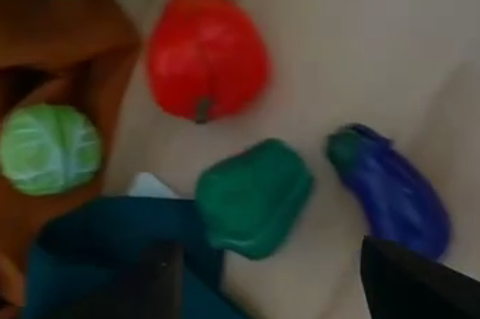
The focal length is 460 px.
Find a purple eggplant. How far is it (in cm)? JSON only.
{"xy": [391, 188], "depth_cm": 18.7}
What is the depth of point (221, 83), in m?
0.20
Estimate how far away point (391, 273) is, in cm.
8.9
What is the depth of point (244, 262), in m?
0.23
